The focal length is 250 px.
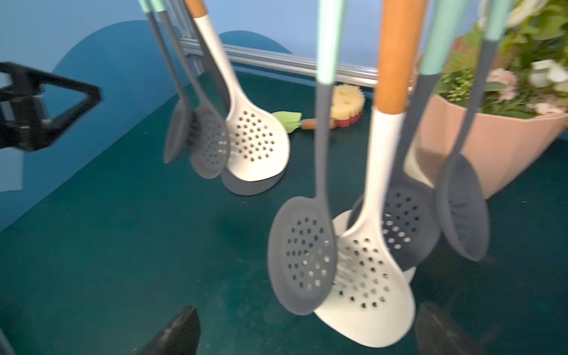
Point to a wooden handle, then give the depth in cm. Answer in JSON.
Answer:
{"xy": [398, 49], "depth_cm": 11.4}

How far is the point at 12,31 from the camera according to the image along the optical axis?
0.516 metres

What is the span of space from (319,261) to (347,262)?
0.107 feet

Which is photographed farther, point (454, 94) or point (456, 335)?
point (454, 94)

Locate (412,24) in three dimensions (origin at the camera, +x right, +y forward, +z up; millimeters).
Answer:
(57, 106, 63)

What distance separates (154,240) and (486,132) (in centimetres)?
53.3

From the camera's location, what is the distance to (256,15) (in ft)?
2.147

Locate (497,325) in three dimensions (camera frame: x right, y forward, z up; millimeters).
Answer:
(270, 300, -174)

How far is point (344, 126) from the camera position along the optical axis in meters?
0.560

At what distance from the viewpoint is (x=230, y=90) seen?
0.359 metres

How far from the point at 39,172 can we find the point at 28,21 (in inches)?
11.29

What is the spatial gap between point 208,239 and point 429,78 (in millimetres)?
412

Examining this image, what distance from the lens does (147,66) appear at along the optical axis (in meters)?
0.733

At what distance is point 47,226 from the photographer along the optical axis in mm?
542

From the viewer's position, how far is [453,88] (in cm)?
30.9

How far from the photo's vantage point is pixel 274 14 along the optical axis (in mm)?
624

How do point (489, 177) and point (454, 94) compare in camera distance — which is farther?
point (489, 177)

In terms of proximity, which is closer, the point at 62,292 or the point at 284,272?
the point at 284,272
